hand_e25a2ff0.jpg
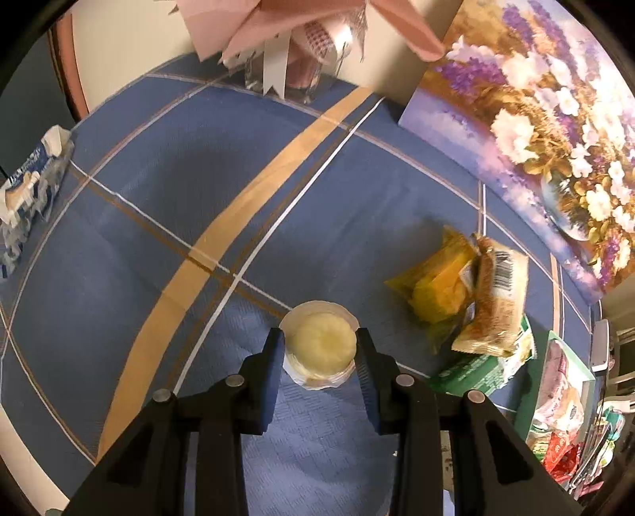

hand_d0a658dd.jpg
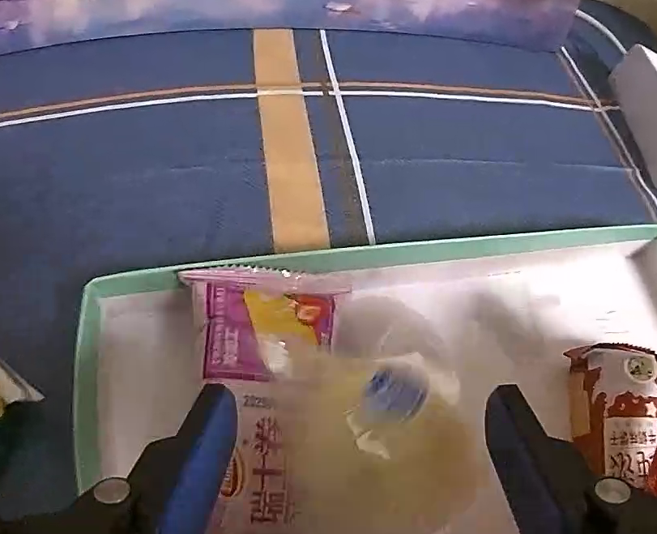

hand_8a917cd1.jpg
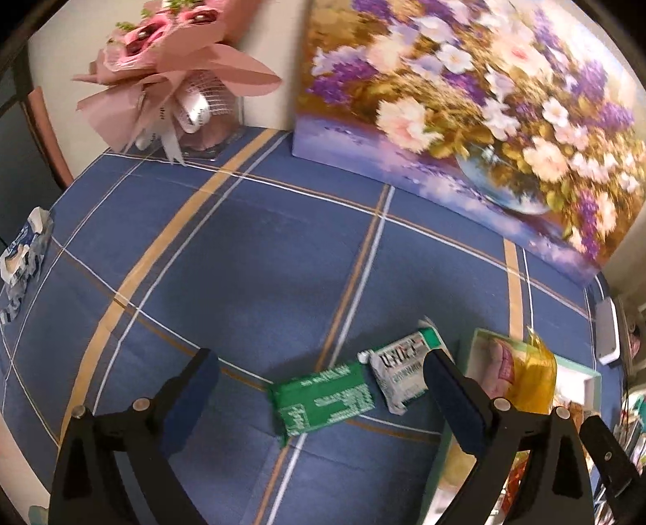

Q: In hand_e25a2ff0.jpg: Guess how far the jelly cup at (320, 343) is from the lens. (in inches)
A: 4.5 inches
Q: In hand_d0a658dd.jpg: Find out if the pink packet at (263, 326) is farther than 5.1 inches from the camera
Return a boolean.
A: true
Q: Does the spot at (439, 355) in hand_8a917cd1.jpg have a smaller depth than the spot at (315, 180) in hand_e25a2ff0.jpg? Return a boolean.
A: true
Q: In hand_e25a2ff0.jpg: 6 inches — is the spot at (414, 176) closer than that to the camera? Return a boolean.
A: false
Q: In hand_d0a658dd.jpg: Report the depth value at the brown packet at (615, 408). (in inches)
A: 6.9 inches
